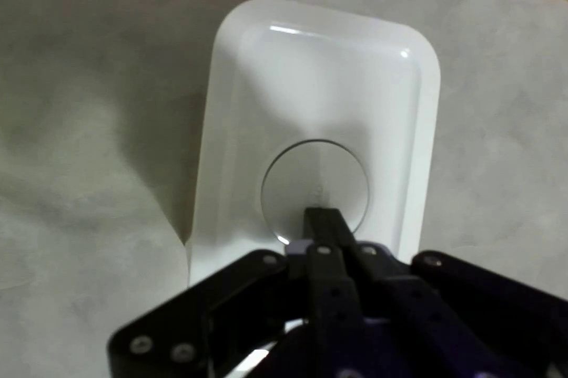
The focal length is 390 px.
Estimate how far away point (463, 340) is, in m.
0.078
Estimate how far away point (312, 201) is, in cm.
18.6
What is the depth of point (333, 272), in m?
0.110
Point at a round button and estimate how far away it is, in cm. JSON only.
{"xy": [315, 176], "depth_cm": 18.5}
